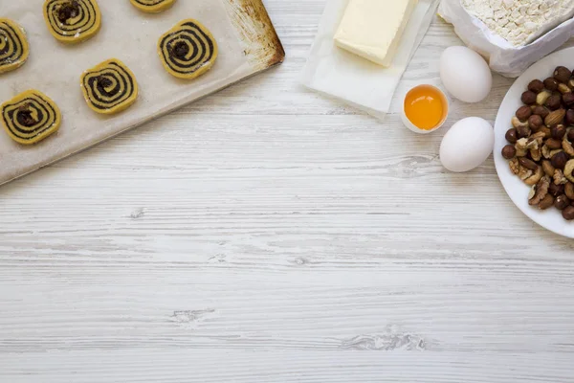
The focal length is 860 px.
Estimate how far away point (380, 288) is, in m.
0.857
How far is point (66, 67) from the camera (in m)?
0.848
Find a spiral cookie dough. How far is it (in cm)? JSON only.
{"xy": [187, 50], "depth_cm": 84.1}
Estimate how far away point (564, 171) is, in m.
0.817
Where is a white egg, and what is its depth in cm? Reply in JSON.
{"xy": [465, 74], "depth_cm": 80.9}
